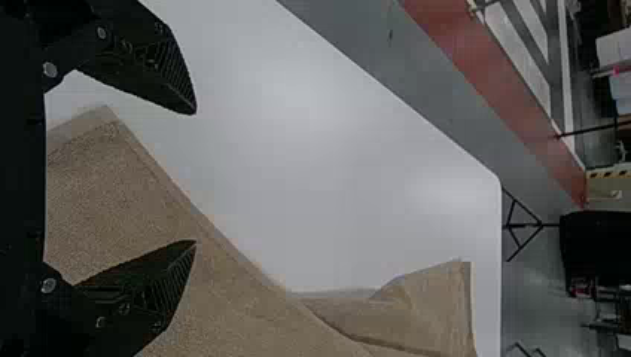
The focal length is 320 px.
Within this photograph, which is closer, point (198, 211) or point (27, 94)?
point (27, 94)

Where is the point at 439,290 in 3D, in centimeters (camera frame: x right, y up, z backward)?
(20.9, -19.2, -54.2)

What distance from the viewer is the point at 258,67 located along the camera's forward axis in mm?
357

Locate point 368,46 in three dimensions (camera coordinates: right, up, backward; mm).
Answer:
(302, 751, -1848)

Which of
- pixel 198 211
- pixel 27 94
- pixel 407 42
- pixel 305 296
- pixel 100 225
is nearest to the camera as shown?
pixel 27 94

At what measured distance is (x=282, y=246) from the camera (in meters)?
0.351

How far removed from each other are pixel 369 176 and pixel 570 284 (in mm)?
5022

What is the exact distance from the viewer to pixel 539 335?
3.275 metres

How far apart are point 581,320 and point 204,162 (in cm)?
587.2

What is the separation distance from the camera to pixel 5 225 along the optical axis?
0.303 ft

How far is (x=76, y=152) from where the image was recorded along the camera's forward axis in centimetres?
24.0

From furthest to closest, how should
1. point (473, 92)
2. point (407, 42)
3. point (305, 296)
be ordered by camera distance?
1. point (473, 92)
2. point (407, 42)
3. point (305, 296)

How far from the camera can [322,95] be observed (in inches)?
16.40

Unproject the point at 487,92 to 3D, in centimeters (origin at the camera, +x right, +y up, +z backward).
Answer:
(161.5, 79.5, -301.5)

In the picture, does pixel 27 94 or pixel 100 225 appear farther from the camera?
pixel 100 225

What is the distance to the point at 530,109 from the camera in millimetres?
3888

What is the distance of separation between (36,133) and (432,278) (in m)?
0.549

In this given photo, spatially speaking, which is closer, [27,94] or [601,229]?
[27,94]

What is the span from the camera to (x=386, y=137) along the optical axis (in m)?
0.497

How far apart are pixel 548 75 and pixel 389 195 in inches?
222.29

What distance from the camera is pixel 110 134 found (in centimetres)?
25.6

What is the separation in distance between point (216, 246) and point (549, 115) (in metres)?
5.497

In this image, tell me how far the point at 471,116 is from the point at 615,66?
21.610 feet
